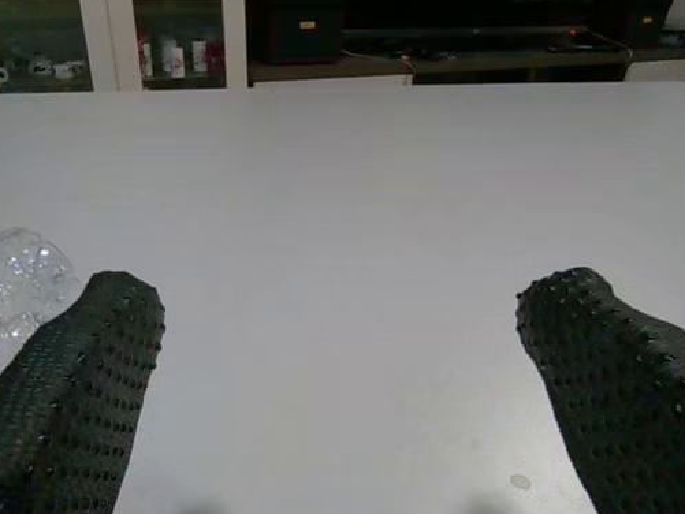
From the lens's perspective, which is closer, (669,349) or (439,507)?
(669,349)

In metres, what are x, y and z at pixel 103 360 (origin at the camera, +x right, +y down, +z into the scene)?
(-0.033, 0.014, 0.073)

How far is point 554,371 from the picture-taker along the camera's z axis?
0.318 feet

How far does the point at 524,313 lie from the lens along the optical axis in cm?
10.7

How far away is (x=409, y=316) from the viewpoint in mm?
226

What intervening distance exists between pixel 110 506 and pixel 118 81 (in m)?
1.34

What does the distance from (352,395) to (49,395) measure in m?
0.13

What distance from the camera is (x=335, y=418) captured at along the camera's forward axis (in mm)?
173

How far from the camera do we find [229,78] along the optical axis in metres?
1.36

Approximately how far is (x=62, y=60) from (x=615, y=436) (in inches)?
54.34

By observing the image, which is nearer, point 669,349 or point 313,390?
point 669,349

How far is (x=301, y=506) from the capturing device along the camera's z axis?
5.75 inches

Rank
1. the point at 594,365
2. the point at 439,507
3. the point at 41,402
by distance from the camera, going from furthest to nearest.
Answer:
the point at 439,507 → the point at 594,365 → the point at 41,402

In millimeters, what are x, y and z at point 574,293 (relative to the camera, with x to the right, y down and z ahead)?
(37, 6, 90)

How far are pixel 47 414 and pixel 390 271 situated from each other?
208mm

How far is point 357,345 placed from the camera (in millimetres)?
208

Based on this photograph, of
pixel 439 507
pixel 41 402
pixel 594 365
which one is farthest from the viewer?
pixel 439 507

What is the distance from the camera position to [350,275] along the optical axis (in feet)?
0.83

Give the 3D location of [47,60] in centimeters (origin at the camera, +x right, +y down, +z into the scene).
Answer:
(-66.0, -43.8, 118.0)

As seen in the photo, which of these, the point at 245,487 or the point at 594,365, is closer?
the point at 594,365

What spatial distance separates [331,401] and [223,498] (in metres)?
0.05

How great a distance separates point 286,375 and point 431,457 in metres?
0.06

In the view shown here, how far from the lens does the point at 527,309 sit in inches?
4.14
